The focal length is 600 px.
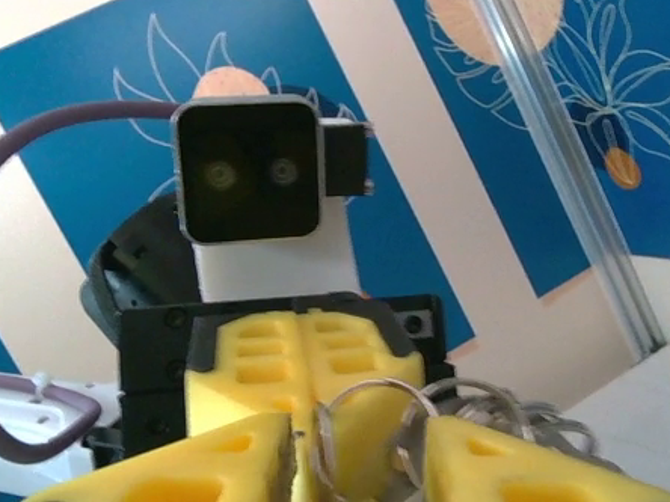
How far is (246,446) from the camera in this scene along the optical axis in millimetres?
80

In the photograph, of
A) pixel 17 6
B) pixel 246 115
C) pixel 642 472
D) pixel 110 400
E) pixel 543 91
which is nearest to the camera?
pixel 246 115

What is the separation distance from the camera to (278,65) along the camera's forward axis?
770 mm

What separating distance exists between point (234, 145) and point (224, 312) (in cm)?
4.8

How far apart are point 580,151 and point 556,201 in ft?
0.26

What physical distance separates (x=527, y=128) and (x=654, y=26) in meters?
0.25

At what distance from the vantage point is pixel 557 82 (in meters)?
0.79

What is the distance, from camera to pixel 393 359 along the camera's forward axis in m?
0.13

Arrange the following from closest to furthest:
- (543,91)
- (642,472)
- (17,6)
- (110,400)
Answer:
(110,400) → (642,472) → (17,6) → (543,91)

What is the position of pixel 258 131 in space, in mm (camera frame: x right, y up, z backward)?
(-21, 34, -167)

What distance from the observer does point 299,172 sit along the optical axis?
172mm

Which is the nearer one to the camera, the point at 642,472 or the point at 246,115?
the point at 246,115

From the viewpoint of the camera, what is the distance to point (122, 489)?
0.07 metres

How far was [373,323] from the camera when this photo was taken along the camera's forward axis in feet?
0.49

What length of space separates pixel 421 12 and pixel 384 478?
0.79 m

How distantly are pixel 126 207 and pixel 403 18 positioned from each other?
1.455 ft

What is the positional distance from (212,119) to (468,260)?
27.73 inches

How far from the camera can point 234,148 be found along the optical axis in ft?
0.55

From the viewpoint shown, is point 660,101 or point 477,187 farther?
point 477,187

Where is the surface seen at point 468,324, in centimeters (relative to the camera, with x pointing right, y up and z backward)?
(18.9, -10.4, -83.5)

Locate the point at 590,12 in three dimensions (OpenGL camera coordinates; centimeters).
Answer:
(29.8, 27.8, -67.0)

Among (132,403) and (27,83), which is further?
(27,83)

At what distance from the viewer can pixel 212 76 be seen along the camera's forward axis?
75.6 cm
